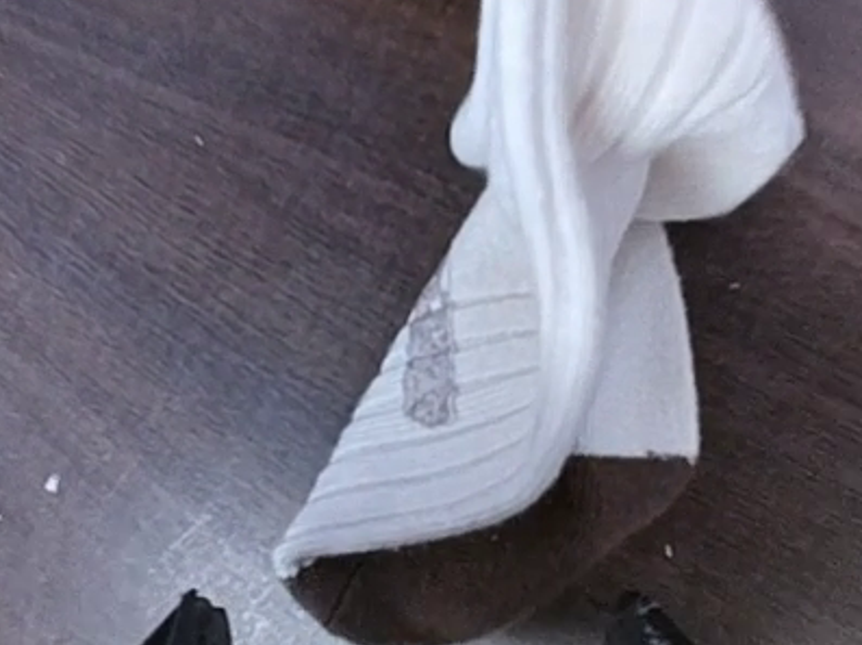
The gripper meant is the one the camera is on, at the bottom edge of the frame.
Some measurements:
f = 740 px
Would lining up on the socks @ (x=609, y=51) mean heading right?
Yes.

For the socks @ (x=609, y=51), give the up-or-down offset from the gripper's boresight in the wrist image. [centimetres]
Up 8 cm.

